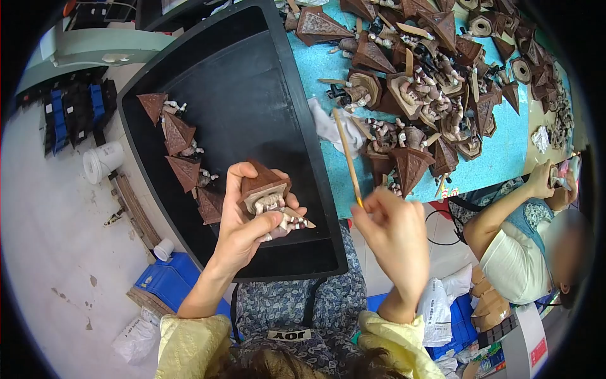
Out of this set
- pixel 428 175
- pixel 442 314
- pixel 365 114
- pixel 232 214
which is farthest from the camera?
pixel 442 314

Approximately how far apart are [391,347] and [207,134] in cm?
47.0

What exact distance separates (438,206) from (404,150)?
74.8cm

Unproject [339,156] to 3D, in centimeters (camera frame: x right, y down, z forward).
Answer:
(7.5, -6.6, 32.2)

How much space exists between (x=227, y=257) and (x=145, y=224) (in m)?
1.725

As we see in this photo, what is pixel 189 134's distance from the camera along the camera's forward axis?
0.283 metres

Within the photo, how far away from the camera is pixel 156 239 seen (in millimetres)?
1476

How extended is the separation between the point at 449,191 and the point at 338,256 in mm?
279

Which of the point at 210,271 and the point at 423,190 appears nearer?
the point at 210,271

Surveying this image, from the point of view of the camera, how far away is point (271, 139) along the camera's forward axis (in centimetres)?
30.8

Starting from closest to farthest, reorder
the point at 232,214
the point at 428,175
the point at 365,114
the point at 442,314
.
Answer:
1. the point at 232,214
2. the point at 365,114
3. the point at 428,175
4. the point at 442,314

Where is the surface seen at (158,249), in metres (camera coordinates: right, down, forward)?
(-1.190, 0.476, 1.345)

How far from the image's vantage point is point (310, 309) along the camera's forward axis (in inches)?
15.23

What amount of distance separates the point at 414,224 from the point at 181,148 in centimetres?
34.5

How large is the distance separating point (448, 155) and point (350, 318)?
40.4cm

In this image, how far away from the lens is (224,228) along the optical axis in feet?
0.665

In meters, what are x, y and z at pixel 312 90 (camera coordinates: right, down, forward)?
(0.026, -0.163, 0.273)

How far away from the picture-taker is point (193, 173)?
0.302m

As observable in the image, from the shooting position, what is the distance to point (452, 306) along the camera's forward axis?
3.955 ft

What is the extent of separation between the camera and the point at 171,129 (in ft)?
0.863

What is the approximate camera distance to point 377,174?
0.288 meters

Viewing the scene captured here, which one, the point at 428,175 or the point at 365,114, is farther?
the point at 428,175
